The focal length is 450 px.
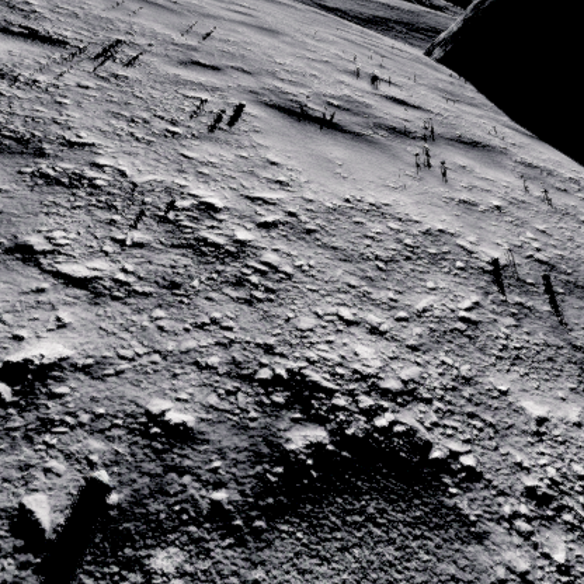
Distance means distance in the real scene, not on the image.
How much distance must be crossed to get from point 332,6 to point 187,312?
70.4 metres

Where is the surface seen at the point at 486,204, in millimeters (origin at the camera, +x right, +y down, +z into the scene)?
(1376, -625, 2984)

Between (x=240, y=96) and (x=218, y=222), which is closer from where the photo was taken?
(x=218, y=222)

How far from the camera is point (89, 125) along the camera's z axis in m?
2.45

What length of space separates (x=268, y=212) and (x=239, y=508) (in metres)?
1.35

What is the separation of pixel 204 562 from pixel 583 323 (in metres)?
1.93

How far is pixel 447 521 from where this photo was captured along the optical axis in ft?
3.82

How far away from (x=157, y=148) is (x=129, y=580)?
2.02 m

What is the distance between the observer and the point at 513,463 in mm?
1343

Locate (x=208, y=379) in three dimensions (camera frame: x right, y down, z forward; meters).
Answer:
(-0.22, 0.23, 1.32)

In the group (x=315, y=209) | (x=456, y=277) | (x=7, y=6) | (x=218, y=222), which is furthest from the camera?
(x=7, y=6)

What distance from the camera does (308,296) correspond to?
5.59 ft

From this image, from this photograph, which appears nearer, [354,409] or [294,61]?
[354,409]

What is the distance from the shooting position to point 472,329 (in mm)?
1804

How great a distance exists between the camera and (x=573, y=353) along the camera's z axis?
6.07ft

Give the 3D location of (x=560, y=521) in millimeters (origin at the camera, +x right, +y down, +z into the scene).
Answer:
(731, 610, 1237)

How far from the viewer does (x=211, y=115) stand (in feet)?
10.1

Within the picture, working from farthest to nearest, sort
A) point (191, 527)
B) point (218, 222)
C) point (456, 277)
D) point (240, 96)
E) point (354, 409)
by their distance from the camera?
point (240, 96) → point (456, 277) → point (218, 222) → point (354, 409) → point (191, 527)

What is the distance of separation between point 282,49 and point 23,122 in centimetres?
433

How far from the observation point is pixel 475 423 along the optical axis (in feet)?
4.68

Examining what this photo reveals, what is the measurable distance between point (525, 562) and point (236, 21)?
7294 millimetres

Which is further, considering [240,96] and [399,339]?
[240,96]

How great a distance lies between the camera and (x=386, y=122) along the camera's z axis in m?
4.16
